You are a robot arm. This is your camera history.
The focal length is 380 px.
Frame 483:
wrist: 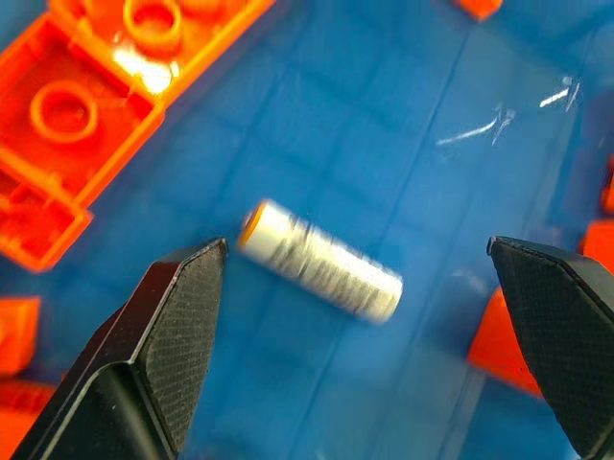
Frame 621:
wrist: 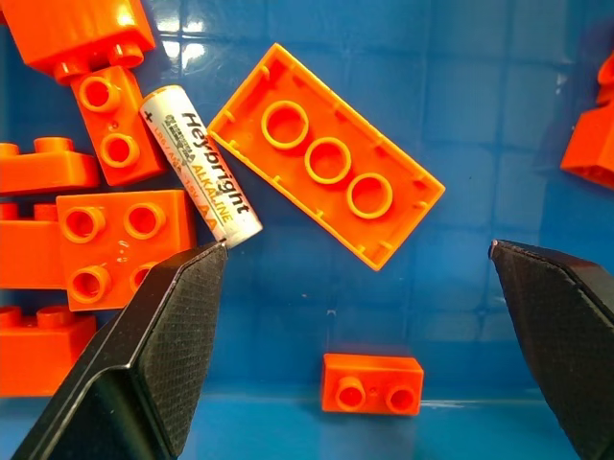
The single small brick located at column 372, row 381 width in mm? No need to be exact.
Around 18 millimetres
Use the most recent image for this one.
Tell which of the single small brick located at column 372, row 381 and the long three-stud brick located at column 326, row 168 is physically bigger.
The long three-stud brick
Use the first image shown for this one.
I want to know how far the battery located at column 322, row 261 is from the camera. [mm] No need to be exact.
Around 105 millimetres
